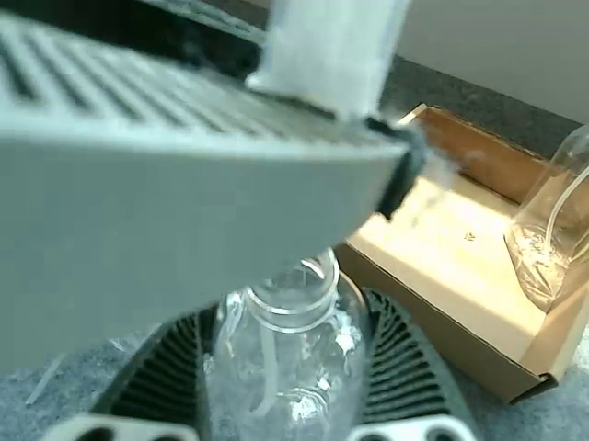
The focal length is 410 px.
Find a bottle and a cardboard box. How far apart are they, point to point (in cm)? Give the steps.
Bottle: pixel (289, 351), depth ≈ 10.6 cm
Cardboard box: pixel (444, 264), depth ≈ 26.9 cm
Offset across the image ≈ 9.5 cm
Depth offset = 26.9 - 10.6 = 16.3 cm
Total distance = √(offset across the image² + depth offset²) = √(9.5² + 16.3²) = 18.9 cm
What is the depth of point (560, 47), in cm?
36.1
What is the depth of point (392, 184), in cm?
7.2
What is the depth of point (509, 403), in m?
0.215
